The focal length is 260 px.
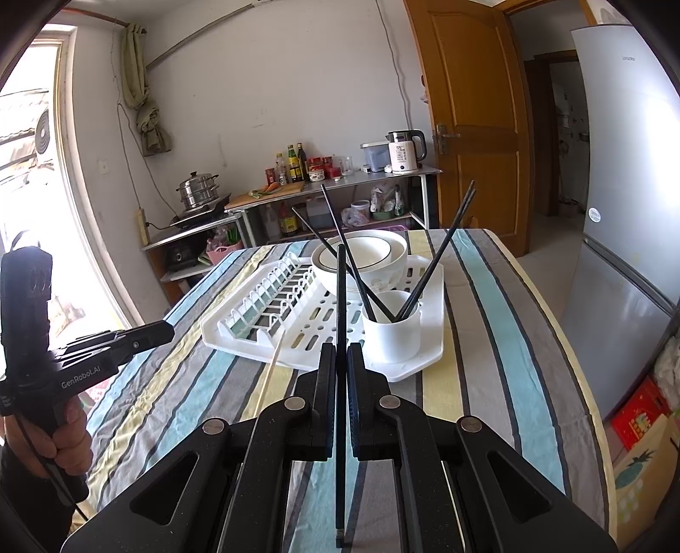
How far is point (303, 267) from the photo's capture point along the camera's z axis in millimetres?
567

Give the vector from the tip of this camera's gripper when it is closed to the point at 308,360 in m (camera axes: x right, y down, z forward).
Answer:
(-0.040, 0.060, 0.200)

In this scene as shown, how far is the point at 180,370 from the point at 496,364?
461 millimetres

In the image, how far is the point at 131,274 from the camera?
47.29 inches

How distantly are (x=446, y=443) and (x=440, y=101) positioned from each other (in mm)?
1616

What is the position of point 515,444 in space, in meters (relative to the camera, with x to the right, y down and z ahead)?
(0.175, 0.157, 0.178)

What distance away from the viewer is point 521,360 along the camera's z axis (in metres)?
0.260

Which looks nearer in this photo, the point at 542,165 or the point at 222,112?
the point at 222,112

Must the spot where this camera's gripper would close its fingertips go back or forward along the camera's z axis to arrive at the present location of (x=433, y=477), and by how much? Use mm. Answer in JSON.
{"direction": "back", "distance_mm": 84}

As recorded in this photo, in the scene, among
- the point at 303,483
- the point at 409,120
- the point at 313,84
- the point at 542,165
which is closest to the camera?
the point at 303,483

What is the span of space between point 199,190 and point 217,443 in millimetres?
1644

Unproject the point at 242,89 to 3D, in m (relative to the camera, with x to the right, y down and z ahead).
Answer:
(-0.642, -1.317, 1.315)

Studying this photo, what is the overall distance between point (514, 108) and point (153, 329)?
6.536ft

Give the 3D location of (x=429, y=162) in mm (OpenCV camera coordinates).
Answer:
(572, -764, 1435)

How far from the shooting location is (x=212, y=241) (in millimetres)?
1417

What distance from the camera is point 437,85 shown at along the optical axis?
1.075m

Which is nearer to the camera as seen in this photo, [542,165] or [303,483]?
[303,483]

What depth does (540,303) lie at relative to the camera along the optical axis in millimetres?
331

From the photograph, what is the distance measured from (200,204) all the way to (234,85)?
2.894 feet

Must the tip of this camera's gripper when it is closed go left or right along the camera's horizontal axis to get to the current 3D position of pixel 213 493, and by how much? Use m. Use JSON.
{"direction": "left", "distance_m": 0.032}

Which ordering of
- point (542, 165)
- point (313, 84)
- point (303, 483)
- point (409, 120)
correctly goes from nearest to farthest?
point (303, 483), point (313, 84), point (409, 120), point (542, 165)

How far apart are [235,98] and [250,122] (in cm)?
22.6

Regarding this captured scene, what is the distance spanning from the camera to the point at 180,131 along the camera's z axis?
1392 mm

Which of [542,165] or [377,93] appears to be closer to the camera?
[377,93]

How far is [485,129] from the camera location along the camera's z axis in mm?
1206

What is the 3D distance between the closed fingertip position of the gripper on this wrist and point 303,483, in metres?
0.170

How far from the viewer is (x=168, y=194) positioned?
1585 millimetres
